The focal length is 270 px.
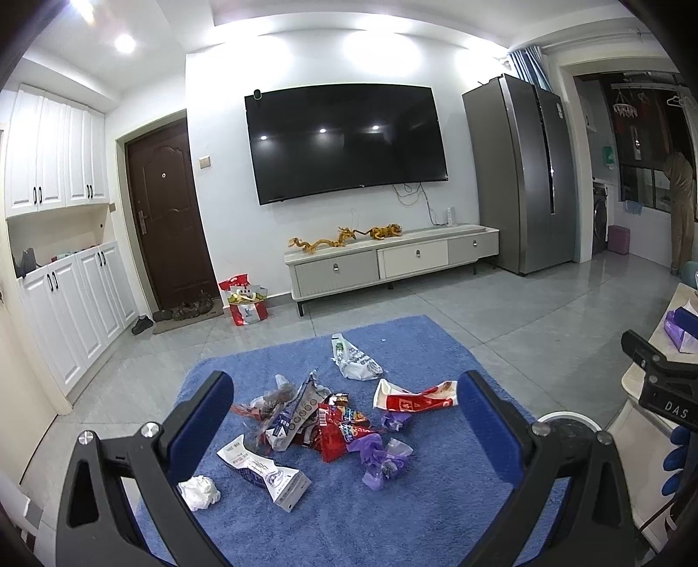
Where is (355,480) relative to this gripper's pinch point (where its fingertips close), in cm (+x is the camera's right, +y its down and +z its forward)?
(1.3, 19.8, 14.6)

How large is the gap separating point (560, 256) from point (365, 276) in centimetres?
194.3

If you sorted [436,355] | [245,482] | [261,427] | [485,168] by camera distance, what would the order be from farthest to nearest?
[485,168] > [436,355] > [261,427] > [245,482]

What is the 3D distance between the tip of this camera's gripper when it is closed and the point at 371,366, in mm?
342

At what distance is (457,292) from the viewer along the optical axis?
73.32 inches

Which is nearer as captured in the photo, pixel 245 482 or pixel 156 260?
pixel 245 482

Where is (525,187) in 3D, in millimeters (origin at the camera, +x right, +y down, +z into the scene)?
(1425, -845, 1638)

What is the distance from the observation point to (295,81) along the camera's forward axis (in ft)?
5.160

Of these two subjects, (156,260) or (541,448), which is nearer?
(541,448)

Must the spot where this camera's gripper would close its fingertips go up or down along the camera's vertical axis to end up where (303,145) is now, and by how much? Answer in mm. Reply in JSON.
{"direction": "up", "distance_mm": 1118}

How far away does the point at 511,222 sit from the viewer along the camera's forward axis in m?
1.907

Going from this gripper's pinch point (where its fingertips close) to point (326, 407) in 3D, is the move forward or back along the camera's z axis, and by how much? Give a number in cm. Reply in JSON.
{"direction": "forward", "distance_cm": 20.3}

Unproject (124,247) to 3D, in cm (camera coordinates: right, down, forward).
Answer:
(-224.6, -47.6, 200.2)

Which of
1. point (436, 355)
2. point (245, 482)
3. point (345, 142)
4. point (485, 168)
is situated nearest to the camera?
point (245, 482)

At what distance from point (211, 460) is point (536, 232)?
246.5cm

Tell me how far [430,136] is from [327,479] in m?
2.357

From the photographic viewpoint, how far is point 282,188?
70.62 inches

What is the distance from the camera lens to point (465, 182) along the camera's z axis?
215.9 centimetres

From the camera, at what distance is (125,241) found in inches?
78.27

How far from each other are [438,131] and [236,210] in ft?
5.848

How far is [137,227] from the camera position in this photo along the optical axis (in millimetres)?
2162

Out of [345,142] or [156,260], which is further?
[156,260]

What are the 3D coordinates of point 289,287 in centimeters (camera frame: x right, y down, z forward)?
(-45.1, -5.4, 211.8)

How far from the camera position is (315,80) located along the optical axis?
1601 millimetres

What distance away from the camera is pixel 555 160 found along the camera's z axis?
161.3 cm

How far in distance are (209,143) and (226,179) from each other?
1.132 ft

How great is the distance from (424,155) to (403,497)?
7.428ft
